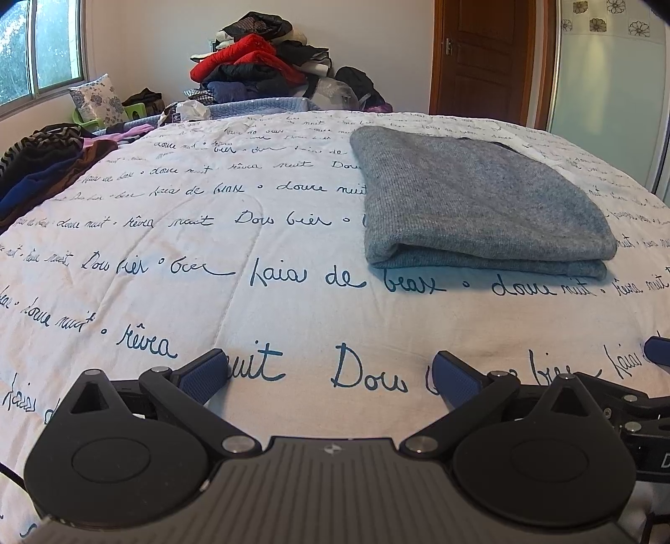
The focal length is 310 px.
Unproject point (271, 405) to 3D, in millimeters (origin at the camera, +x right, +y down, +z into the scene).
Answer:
(-26, 55, 128)

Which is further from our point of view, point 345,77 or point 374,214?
point 345,77

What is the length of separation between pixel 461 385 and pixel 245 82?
1.891 meters

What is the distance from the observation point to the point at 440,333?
6.14 inches

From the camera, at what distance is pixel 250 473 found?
0.158 feet

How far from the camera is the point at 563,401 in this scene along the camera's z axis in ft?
0.230

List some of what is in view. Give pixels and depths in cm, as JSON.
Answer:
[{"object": "wooden door", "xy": [482, 59], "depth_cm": 180.7}, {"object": "grey knit garment", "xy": [473, 201], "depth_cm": 19.6}]

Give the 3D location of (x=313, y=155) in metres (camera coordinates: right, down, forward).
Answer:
(-0.023, -0.159, 0.377)

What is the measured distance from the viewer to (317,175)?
0.320 metres

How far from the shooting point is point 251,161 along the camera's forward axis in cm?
36.9

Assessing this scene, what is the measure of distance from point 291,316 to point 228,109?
1044mm

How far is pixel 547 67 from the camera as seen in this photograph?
38.43 inches

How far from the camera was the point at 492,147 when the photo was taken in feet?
0.862

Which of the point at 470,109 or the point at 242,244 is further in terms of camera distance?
the point at 470,109

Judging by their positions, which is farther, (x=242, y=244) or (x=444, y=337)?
(x=242, y=244)

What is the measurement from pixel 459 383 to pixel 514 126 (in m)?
0.799

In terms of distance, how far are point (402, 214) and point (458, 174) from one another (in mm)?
97

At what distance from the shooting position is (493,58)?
178.2 cm
